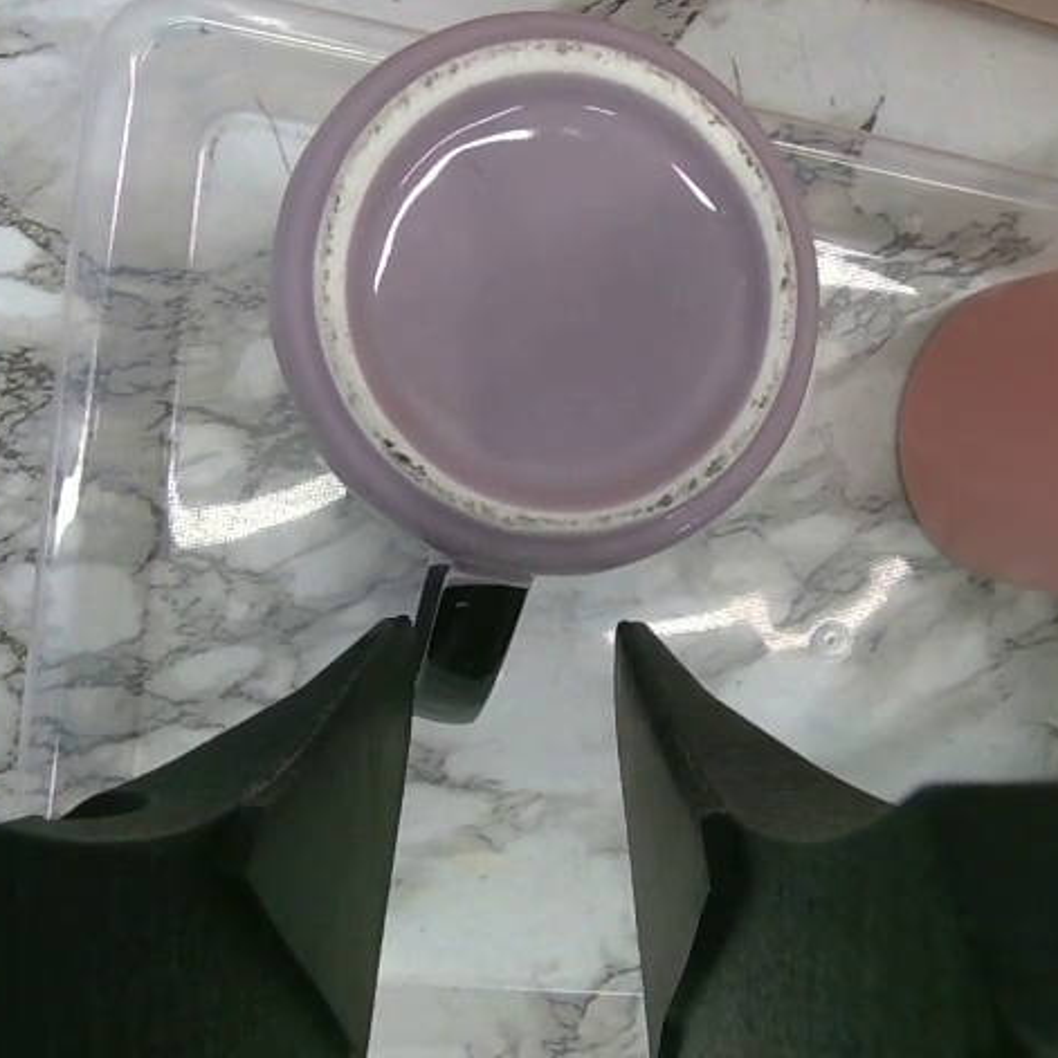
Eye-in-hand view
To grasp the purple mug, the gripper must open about 7.2 cm.
